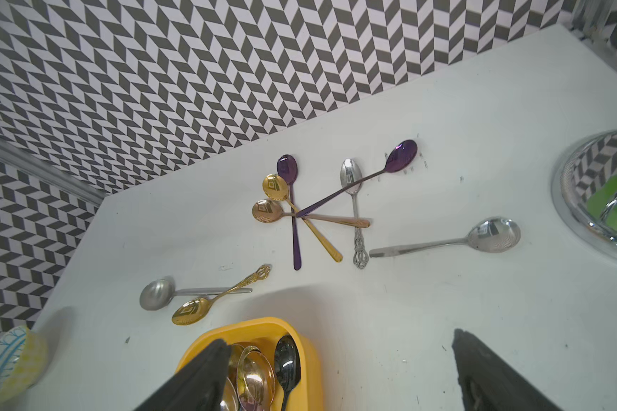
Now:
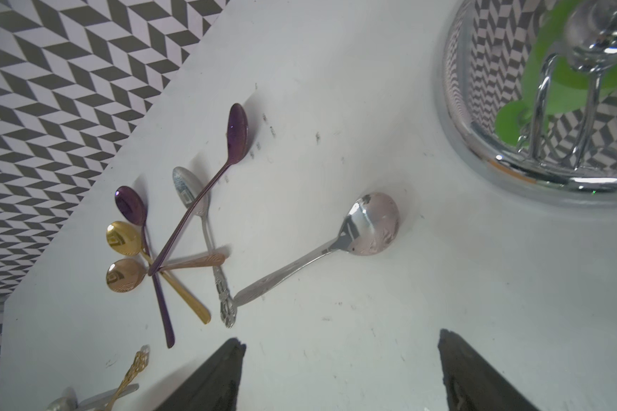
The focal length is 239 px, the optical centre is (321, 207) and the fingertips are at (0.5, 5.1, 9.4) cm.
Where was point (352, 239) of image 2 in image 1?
[478, 241]
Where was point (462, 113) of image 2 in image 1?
[572, 197]
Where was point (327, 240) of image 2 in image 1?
[456, 237]
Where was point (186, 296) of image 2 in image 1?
[322, 240]
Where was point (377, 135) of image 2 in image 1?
[506, 191]
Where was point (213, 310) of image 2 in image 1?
[345, 255]
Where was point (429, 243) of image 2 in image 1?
[533, 257]
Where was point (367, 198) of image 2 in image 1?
[496, 220]
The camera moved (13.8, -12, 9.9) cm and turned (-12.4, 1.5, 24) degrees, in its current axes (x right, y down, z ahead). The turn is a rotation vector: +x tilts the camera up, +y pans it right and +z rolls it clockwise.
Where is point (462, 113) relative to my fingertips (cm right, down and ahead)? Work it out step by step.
Same point in image 1: (572, 197)
Lens distortion: small
With the camera's turn undone = (572, 197) rotated by (12.4, -1.5, -24) degrees = (541, 39)
Disparity in x = 541 - 462 = 79 px
Pixels from centre = 541 - 321 = 220 px
Depth = (focal length × move right - pixels from centre × move ahead) / disparity = (239 × 13.8 - 220 × 9.9) / 79 = (3298.2 - 2178) / 79 = 1120.2 / 79 = 14.2 cm
Right of the camera ≈ 8.4 cm
Down from the camera ≈ -5.3 cm
From the fingertips = (right, down, depth) - fingertips = (8.4, -5.3, 14.2) - (0.5, 5.1, 9.4) = (7.9, -10.4, 4.8) cm
Between the fingers? no
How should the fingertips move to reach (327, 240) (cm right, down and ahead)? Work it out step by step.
Same point in image 1: (456, 237)
Lens distortion: small
With the camera's turn undone = (456, 237) rotated by (12.4, -1.5, -24) degrees = (441, 130)
Disparity in x = 441 - 327 = 114 px
Pixels from centre = 441 - 321 = 120 px
Depth = (focal length × move right - pixels from centre × move ahead) / disparity = (239 × 13.8 - 120 × 9.9) / 114 = (3298.2 - 1188) / 114 = 2110.2 / 114 = 18.5 cm
Right of the camera ≈ 0.4 cm
Down from the camera ≈ 2.4 cm
From the fingertips = (right, down, depth) - fingertips = (0.4, 2.4, 18.5) - (0.5, 5.1, 9.4) = (-0.1, -2.7, 9.1) cm
Between the fingers? no
